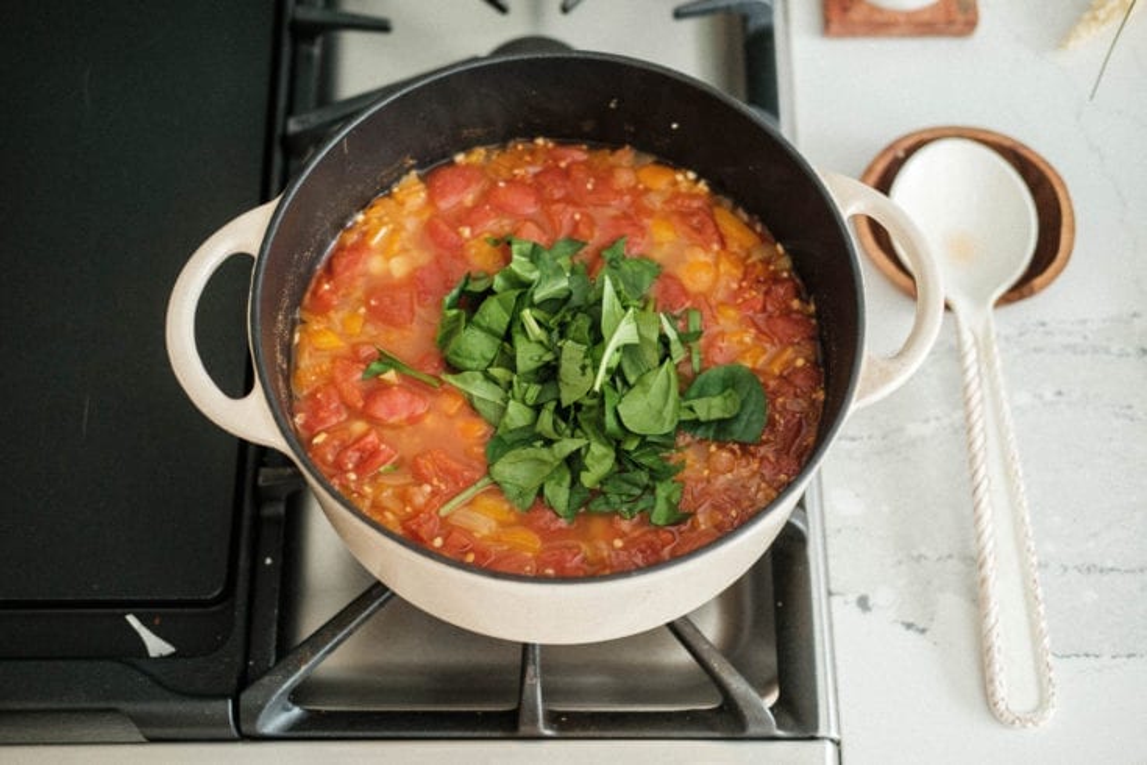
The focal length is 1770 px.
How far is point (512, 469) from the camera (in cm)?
75.1
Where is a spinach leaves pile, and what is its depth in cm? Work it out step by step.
Location: (587, 381)
Edge pixels: (453, 291), (756, 441)
Apparent size = sqrt((756 - 453)^2 + (441 - 291)^2) = 338 px
Actual size ≈ 14.6 cm
Distance = focal length * actual size / apparent size = 1770 * 14.6 / 338 = 76.5 cm
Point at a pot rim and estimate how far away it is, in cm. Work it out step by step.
Location: (511, 576)
Edge pixels: (258, 263), (857, 380)
Apparent size = sqrt((857 - 258)^2 + (380 - 263)^2) = 610 px
Actual size ≈ 23.4 cm
Distance = focal length * actual size / apparent size = 1770 * 23.4 / 610 = 67.9 cm
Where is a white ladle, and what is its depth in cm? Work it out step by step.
Location: (974, 283)
Edge pixels: (960, 142), (1026, 723)
Apparent size = sqrt((1026 - 960)^2 + (723 - 142)^2) = 585 px
Actual size ≈ 27.2 cm
Distance = focal length * actual size / apparent size = 1770 * 27.2 / 585 = 82.3 cm
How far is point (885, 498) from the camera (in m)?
0.818
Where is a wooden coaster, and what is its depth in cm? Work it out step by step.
Location: (1024, 166)
Edge pixels: (860, 180), (1074, 222)
Apparent size = sqrt((1074 - 860)^2 + (222 - 180)^2) = 218 px
Actual size ≈ 10.6 cm
Distance = focal length * actual size / apparent size = 1770 * 10.6 / 218 = 86.1 cm
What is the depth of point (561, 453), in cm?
74.6
